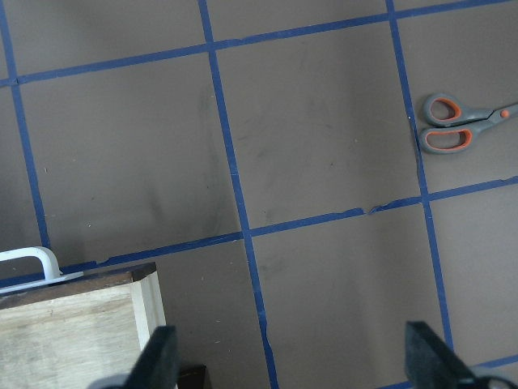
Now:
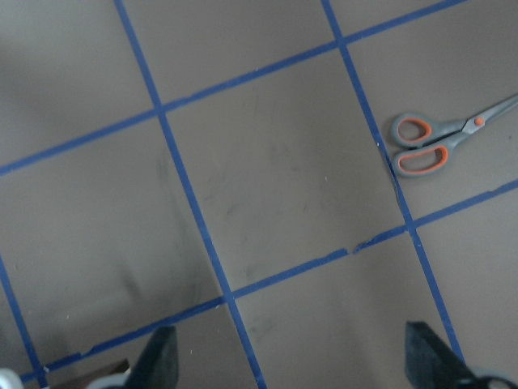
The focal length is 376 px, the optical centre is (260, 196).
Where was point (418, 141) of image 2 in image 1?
[446, 121]
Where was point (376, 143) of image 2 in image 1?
[408, 116]
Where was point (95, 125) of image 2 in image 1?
[147, 48]
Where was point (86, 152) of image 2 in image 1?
[134, 72]
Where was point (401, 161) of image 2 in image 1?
[428, 137]
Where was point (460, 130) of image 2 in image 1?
[486, 119]
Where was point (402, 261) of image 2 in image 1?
[412, 229]
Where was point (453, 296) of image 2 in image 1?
[452, 270]
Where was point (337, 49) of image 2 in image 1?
[387, 22]
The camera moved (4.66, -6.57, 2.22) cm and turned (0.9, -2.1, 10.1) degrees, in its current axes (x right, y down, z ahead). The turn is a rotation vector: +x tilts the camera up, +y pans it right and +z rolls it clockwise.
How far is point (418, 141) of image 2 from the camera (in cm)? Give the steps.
In image 1: (446, 121)
Lens distortion: small
With the camera's turn undone = (446, 121) rotated by (-0.9, 2.1, -10.1) degrees = (447, 93)
Parallax in y = 93 - 141 = -48 px
Pixels from centre = 93 - 196 = -103 px
Depth = (focal length * move down - pixels from centre * move ahead) / parallax = (376 * (-6.57) - (-103) * 2.22) / (-48) = (-2470.32 - (-228.66)) / (-48) = -2241.66 / (-48) = 46.7 cm
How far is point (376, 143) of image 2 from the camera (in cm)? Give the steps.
In image 1: (408, 116)
Lens distortion: small
With the camera's turn undone = (408, 116) rotated by (-0.9, 2.1, -10.1) degrees = (407, 95)
Parallax in y = 95 - 143 = -48 px
Pixels from centre = 95 - 196 = -101 px
Depth = (focal length * move down - pixels from centre * move ahead) / parallax = (376 * (-6.57) - (-101) * 2.22) / (-48) = (-2470.32 - (-224.22)) / (-48) = -2246.1 / (-48) = 46.8 cm
